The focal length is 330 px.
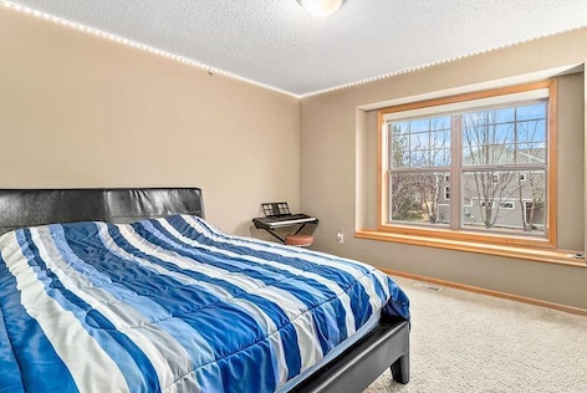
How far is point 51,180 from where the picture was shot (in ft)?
9.02

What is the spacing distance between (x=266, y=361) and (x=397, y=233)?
127 inches

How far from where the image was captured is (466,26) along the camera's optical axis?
2.54 m

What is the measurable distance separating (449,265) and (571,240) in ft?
3.59

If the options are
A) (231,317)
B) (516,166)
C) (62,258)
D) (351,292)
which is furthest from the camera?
(516,166)

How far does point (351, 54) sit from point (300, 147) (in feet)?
6.05

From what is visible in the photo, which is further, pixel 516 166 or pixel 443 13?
pixel 516 166

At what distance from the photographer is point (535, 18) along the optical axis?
2376 millimetres

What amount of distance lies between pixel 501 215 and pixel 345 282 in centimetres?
268

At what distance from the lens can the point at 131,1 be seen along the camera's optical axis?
240 centimetres

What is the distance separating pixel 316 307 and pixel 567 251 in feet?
9.11

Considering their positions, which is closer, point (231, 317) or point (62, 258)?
point (231, 317)

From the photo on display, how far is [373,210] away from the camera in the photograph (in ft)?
14.1

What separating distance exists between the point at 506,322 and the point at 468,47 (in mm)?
2446

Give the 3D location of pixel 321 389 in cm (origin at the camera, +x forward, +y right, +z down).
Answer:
(131, 12, 75)

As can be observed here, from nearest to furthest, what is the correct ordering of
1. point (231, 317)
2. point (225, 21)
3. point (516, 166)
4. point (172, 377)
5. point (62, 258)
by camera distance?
point (172, 377)
point (231, 317)
point (62, 258)
point (225, 21)
point (516, 166)

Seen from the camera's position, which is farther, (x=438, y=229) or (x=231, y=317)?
(x=438, y=229)

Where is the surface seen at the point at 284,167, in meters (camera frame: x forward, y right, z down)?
(4.61, -0.11, -0.42)

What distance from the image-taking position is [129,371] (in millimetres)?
884

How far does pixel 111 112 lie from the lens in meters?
3.02

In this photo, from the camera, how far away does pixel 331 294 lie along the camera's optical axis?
58.4 inches

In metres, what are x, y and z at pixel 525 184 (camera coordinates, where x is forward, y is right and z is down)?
(3.20, 2.40, -0.12)

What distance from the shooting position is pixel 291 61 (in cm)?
342
